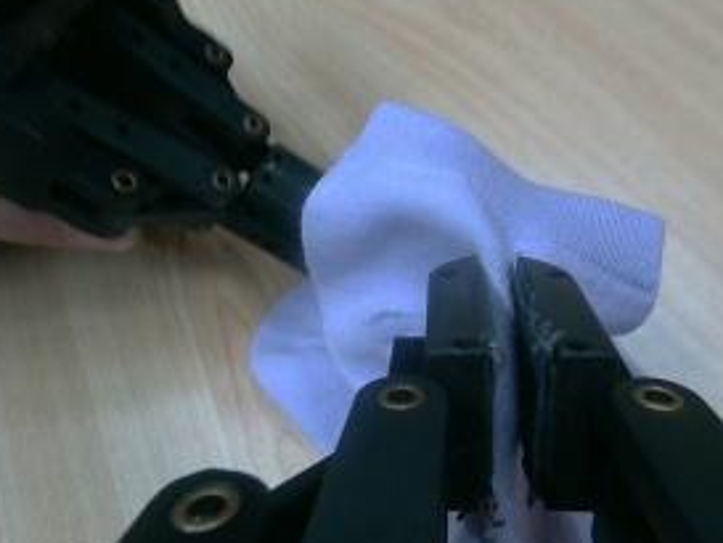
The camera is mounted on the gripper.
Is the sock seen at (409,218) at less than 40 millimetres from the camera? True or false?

false

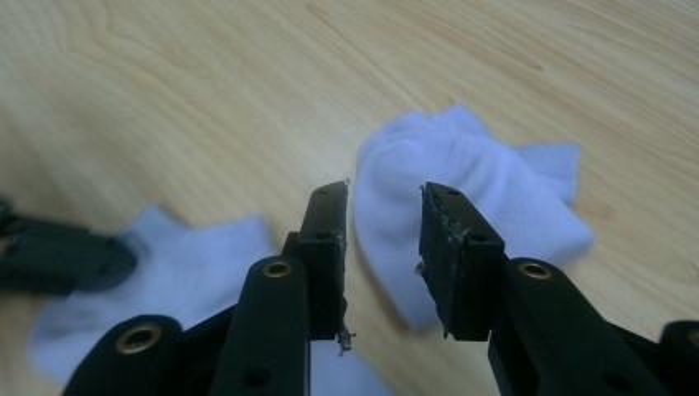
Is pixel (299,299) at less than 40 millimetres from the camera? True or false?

false

